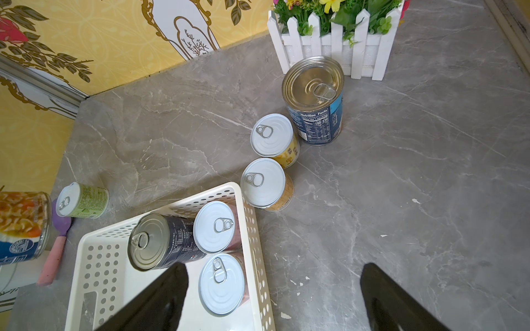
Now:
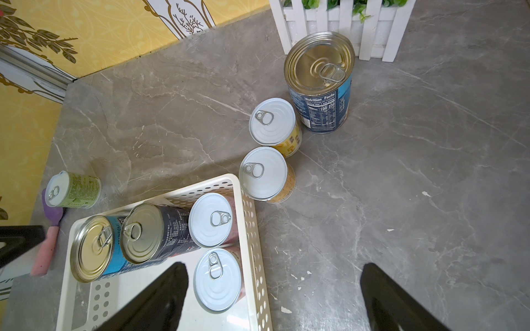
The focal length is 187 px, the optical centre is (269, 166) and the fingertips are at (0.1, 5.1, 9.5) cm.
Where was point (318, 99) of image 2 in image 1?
[312, 115]
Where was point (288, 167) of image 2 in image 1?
[286, 177]
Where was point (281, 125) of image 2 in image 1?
[280, 138]
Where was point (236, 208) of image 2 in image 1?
[238, 215]
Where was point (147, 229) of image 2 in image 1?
[154, 238]
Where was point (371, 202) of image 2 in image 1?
[365, 209]
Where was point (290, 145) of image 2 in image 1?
[289, 156]
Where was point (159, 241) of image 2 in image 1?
[164, 248]
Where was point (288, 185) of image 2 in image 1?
[286, 194]
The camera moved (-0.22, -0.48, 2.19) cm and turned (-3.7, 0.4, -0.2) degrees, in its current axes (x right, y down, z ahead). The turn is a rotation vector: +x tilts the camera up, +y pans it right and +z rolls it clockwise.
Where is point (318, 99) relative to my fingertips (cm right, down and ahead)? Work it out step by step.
Match in image 1: (312, 115)
Lens distortion: small
Corrected for the turn = (312, 115) rotated by (3.7, -0.4, 0.2) degrees = (312, 102)
Shift in x = 312 − 318 = -6 px, too small to triangulate
Depth by eye ≈ 23.2 cm
Right of the camera ≈ 6.1 cm
Down from the camera ≈ -7.8 cm
Offset = (right, down, depth) − fingertips = (6.1, -7.8, 23.2) − (0.1, 5.1, 9.5) = (6.0, -12.9, 13.7) cm
If I closed now, would that point be between the fingertips? no
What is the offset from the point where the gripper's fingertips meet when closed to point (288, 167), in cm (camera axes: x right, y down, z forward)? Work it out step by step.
Match in image 1: (286, 177)
Lens distortion: small
Corrected for the turn = (286, 177) rotated by (3.7, -0.4, 0.2) degrees = (285, 165)
Shift in x = 285 − 288 = -3 px, too small to triangulate
Depth by eye ≈ 29.3 cm
Right of the camera = (x − centre x) × depth / focal length = (288 − 269) × 29.3 / 187 = 3.0 cm
Down from the camera = (y − centre y) × depth / focal length = (167 − 166) × 29.3 / 187 = 0.2 cm
Offset = (right, down, depth) − fingertips = (3.0, 0.2, 29.3) − (0.1, 5.1, 9.5) = (2.9, -4.9, 19.8) cm
If I closed now, would that point be between the fingertips? no
